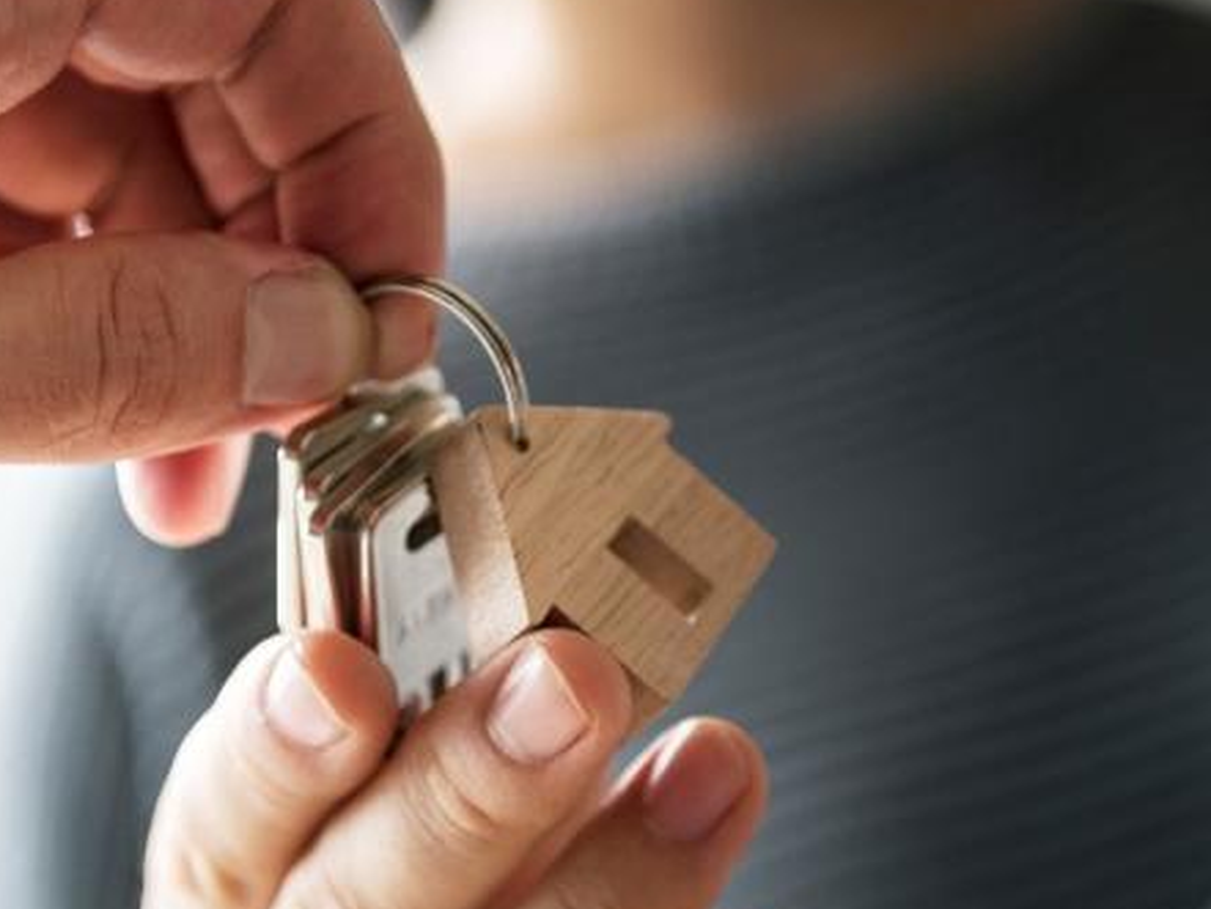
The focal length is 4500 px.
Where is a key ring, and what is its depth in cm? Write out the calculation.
Pixel: (476, 328)
Edge pixels: (410, 275), (525, 446)
Span in the image = sqrt((525 - 410)^2 + (446 - 275)^2) = 206 px
Real span: about 2.8 cm
Distance = focal length * real span / span in the image = 4500 * 2.8 / 206 = 61.2 cm
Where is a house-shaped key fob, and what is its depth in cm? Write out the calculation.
Pixel: (594, 542)
Edge pixels: (435, 459), (734, 611)
Span in the image = sqrt((734 - 435)^2 + (611 - 459)^2) = 335 px
Real span: about 4.5 cm
Distance = focal length * real span / span in the image = 4500 * 4.5 / 335 = 60.4 cm
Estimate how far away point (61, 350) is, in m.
0.59
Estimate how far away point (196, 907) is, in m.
0.63
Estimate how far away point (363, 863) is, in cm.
60.1
